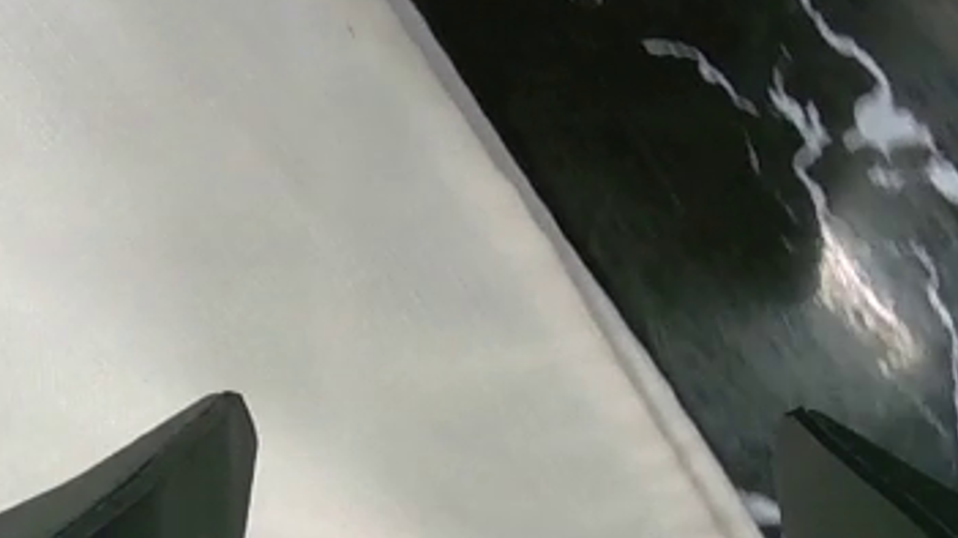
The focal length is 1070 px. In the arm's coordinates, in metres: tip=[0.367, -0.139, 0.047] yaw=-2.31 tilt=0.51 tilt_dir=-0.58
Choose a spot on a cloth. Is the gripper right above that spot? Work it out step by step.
Cloth: at (42, 137)
Where the gripper would land: (525, 326)
Offset right in the picture ≈ -0.081 m
Offset up in the picture ≈ 0.033 m
Picture right, in the arm's axes = (cos(yaw), sin(yaw)) = (cos(-2.31), sin(-2.31)) = (-0.674, -0.739)
Picture up, in the arm's axes = (-sin(yaw), cos(yaw)) = (0.739, -0.674)
Move = offset right × picture right + offset up × picture up = -0.081 × (-0.674, -0.739) + 0.033 × (0.739, -0.674) = (0.079, 0.038) m
New position = tip + move = (0.367, -0.139) + (0.079, 0.038) = (0.446, -0.101) m
Length of the move = √(0.079² + 0.038²) = 0.088 m
Lined up (within 0.02 m)? 0.088 ≥ 0.02, so no
